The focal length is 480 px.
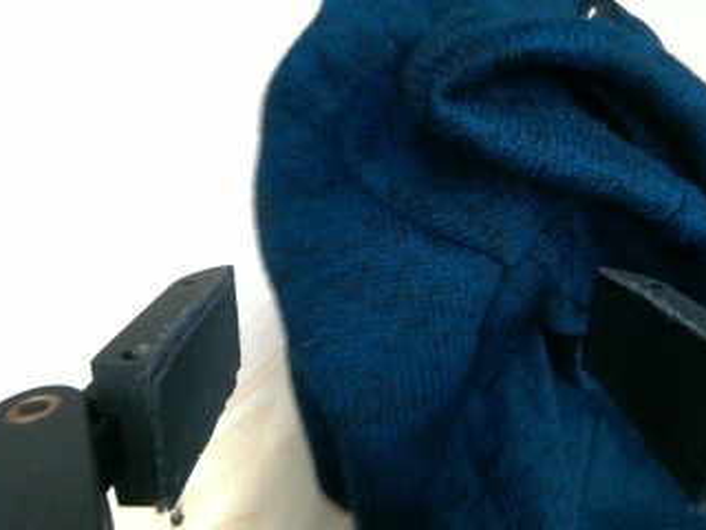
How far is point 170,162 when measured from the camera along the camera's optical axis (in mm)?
199

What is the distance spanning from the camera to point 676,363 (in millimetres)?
75

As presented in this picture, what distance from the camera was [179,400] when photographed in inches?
2.97

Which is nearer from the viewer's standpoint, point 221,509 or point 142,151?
point 221,509

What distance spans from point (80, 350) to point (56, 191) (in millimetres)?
65

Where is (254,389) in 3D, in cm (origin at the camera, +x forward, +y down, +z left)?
(17.7, 4.6, 3.6)

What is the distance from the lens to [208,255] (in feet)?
0.622

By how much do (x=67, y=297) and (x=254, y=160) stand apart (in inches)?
3.49

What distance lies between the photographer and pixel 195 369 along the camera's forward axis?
3.21 inches

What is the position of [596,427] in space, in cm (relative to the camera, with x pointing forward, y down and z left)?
(17.4, 6.1, -9.1)

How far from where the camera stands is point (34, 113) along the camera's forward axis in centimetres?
20.0

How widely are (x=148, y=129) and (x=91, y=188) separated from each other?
0.034 meters

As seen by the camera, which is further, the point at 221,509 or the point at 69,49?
the point at 69,49

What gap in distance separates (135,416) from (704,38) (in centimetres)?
30.9

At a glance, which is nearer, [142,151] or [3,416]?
[3,416]

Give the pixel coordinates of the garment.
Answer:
[519,266]

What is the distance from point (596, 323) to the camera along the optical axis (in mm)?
98

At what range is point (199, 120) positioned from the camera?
0.205 metres
